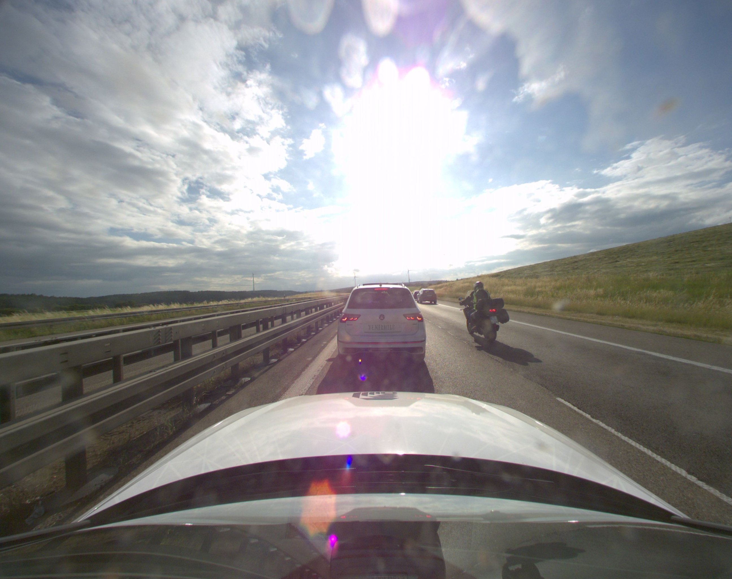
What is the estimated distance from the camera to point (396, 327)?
542 centimetres

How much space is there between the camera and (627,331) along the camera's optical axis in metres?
9.58

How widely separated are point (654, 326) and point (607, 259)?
171ft

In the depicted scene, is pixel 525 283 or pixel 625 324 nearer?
pixel 625 324

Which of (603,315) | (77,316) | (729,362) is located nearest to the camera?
(729,362)

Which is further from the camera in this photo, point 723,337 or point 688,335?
point 688,335

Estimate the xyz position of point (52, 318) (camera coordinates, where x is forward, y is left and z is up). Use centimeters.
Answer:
(1385, 1612, -152)

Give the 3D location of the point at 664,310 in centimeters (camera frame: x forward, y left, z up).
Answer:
(1218, -1304, -99)

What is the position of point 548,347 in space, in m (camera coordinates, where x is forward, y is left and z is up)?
(7.02, -4.56, -1.49)

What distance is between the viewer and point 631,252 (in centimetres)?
5215

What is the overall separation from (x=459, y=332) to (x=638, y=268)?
129 feet

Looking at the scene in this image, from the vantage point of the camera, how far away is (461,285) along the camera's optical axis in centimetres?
6246

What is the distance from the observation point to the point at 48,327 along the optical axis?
13759 mm

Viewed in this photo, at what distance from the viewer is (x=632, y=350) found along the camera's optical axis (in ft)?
21.7

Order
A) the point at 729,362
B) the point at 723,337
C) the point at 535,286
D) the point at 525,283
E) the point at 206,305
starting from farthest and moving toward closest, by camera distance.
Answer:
the point at 525,283 > the point at 535,286 > the point at 206,305 > the point at 723,337 > the point at 729,362

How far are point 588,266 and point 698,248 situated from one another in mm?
12144

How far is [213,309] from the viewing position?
26.9 meters

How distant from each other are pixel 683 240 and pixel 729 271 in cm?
4078

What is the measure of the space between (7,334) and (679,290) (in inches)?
1479

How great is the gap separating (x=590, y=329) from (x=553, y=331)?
1.75 meters

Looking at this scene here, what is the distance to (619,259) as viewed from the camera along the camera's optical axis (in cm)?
4804

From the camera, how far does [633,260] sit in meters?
40.7

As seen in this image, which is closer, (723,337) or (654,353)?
(654,353)
